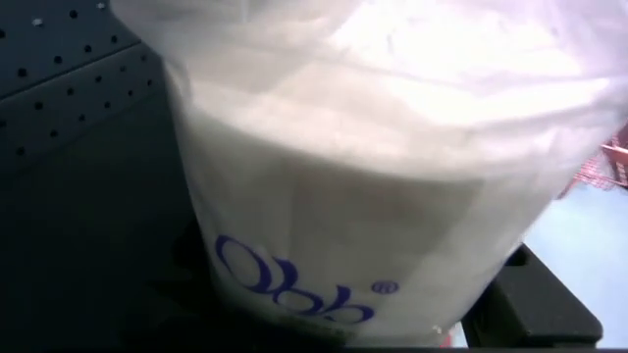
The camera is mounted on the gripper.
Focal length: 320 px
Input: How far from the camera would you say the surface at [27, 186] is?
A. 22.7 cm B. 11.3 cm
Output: A
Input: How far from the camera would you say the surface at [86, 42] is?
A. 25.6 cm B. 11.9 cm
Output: A
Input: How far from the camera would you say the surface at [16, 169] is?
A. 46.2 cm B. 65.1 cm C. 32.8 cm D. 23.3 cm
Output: D
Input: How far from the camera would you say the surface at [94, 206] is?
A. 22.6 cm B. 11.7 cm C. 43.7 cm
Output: A
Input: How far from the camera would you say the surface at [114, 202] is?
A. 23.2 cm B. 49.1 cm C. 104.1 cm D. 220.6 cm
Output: A
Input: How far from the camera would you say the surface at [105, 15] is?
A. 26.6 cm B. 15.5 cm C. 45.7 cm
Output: A
